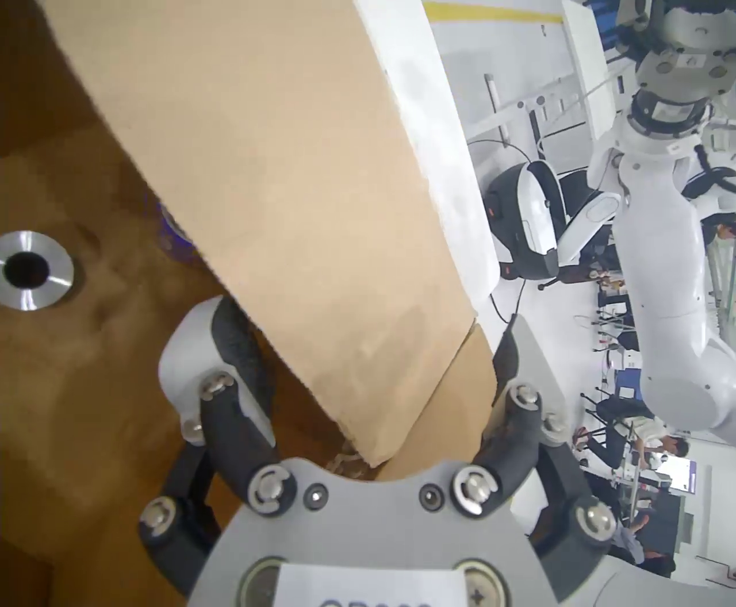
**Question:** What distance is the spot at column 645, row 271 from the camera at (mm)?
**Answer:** about 333 millimetres

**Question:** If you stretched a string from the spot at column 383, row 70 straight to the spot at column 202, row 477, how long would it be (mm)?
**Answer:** about 174 millimetres

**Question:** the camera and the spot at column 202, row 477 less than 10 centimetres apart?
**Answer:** yes

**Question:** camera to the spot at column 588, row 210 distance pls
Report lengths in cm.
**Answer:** about 147.8 centimetres

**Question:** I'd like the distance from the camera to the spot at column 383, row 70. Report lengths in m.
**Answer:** about 0.125 metres

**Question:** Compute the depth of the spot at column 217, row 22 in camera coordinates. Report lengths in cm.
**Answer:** about 7.5 centimetres

